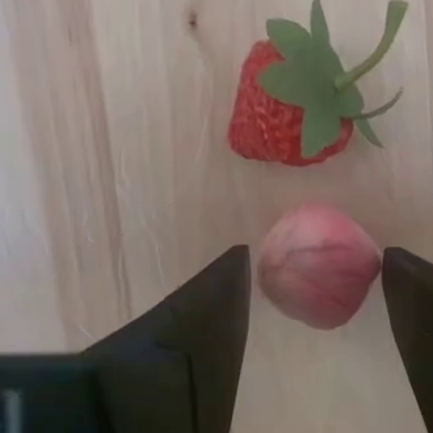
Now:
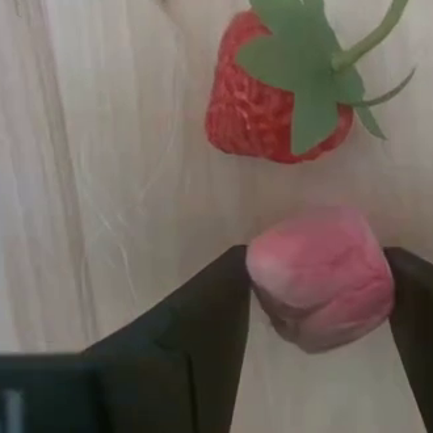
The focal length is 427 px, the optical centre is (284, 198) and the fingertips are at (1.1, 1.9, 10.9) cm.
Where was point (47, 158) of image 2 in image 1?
[92, 162]
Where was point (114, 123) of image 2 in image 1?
[150, 133]
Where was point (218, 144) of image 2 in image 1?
[240, 151]
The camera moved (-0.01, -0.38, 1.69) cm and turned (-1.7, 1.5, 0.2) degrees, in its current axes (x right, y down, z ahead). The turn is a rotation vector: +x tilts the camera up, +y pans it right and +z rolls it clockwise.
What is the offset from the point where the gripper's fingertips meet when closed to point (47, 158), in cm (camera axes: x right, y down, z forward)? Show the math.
Match in image 1: (92, 162)
Lens distortion: small
Corrected for the turn = (92, 162) rotated by (1.7, -1.5, -0.2) degrees = (78, 149)
Parallax in x = 78 - 47 = 31 px
Pixels from centre = 78 - 284 = -206 px
Depth = (focal length × move right - pixels from centre × move ahead) / parallax = (427 × (-0.01) - (-206) × 1.69) / 31 = (-4.27 - (-348.14)) / 31 = 343.87 / 31 = 11.1 cm
Right of the camera = (x - centre x) × depth / focal length = (47 - 284) × 11.1 / 427 = -6.2 cm
Down from the camera = (y - centre y) × depth / focal length = (158 - 198) × 11.1 / 427 = -1.0 cm
Offset = (right, down, depth) - fingertips = (-6.2, -1.0, 11.1) - (1.1, 1.9, 10.9) = (-7.3, -2.9, 0.2) cm
Between the fingers? no
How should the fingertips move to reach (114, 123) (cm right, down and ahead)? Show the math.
Match in image 1: (150, 133)
Lens distortion: small
Corrected for the turn = (150, 133) rotated by (1.7, -1.5, -0.2) degrees = (137, 120)
Parallax in x = 137 - 114 = 23 px
Pixels from centre = 137 - 284 = -147 px
Depth = (focal length × move right - pixels from centre × move ahead) / parallax = (427 × (-0.01) - (-147) × 1.69) / 23 = (-4.27 - (-248.43)) / 23 = 244.16 / 23 = 10.6 cm
Right of the camera = (x - centre x) × depth / focal length = (114 - 284) × 10.6 / 427 = -4.2 cm
Down from the camera = (y - centre y) × depth / focal length = (123 - 198) × 10.6 / 427 = -1.9 cm
Offset = (right, down, depth) - fingertips = (-4.2, -1.9, 10.6) - (1.1, 1.9, 10.9) = (-5.3, -3.8, -0.3) cm
Between the fingers? no
